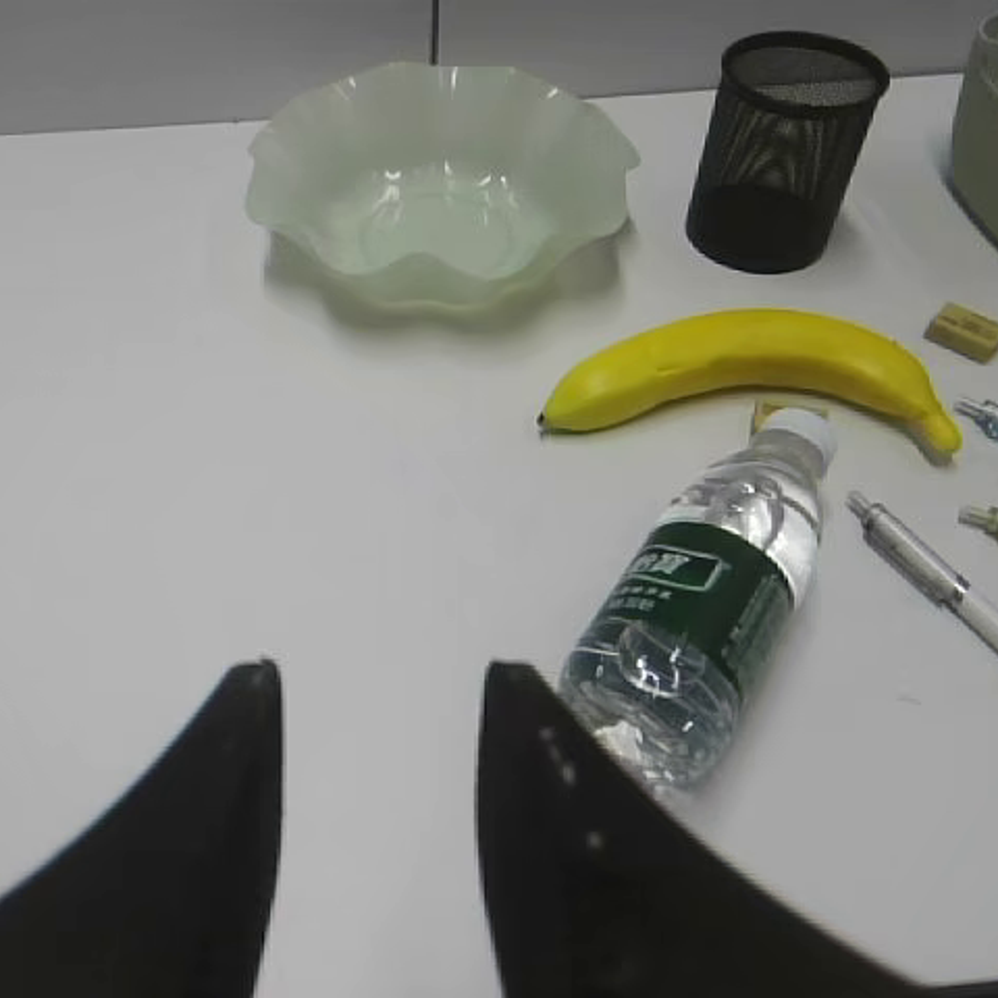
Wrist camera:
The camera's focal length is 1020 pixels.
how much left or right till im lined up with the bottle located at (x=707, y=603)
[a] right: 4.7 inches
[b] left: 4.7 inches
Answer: a
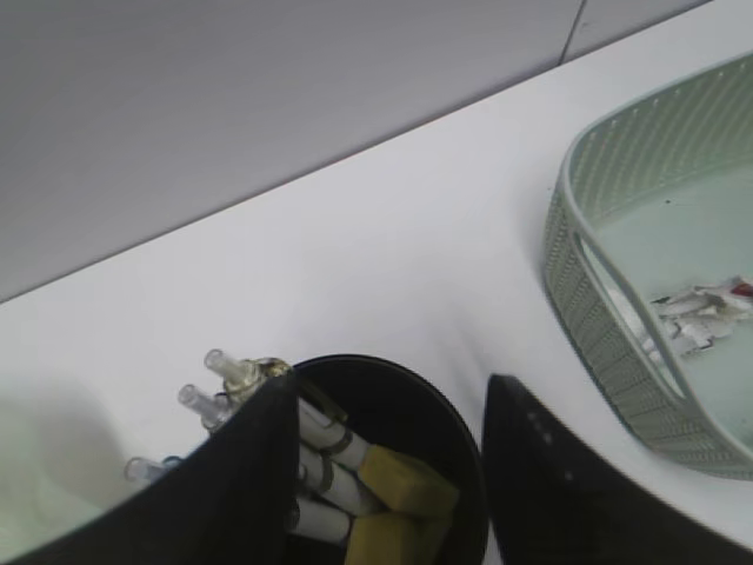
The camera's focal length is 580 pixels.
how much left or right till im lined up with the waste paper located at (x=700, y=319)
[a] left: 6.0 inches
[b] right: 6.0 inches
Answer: b
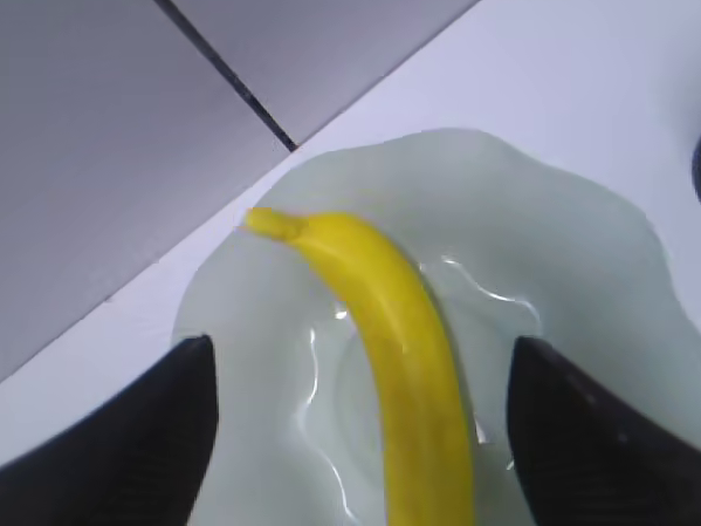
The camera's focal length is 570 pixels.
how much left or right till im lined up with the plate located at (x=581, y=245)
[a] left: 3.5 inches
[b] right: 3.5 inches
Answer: b
